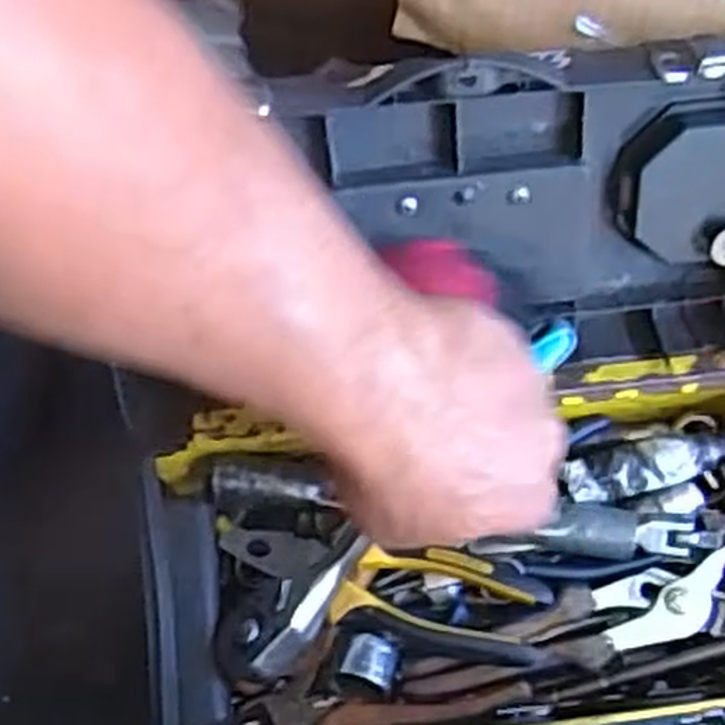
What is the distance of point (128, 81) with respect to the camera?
10.72 inches

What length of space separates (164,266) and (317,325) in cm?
5.6

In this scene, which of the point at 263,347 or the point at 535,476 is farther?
the point at 535,476

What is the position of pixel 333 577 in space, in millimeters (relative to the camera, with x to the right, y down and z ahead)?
(-15, 110, 541)

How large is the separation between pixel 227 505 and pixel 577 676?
0.705 feet

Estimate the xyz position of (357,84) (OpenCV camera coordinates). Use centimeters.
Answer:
(-0.1, -11.9, 47.5)

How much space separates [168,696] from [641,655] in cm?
24.8

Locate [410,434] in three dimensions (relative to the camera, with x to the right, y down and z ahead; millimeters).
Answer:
(17, 25, 364)

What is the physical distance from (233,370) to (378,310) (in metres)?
0.050

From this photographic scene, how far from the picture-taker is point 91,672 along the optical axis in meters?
0.627

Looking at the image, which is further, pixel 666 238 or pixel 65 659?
pixel 65 659

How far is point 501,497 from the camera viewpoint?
1.312ft

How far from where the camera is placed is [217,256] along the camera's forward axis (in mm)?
302

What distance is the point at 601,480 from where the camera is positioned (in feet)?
1.847

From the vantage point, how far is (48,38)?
256 millimetres

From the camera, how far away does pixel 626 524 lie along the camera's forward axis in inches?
21.96

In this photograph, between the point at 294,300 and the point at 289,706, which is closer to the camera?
the point at 294,300

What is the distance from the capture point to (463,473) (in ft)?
1.268

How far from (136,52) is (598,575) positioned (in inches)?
15.60

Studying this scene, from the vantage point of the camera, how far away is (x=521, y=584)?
1.794 ft

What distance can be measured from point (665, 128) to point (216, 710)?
366 millimetres

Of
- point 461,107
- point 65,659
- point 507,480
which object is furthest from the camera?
point 65,659

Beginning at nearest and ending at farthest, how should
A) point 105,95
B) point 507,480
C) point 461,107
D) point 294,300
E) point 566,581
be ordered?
point 105,95, point 294,300, point 507,480, point 461,107, point 566,581
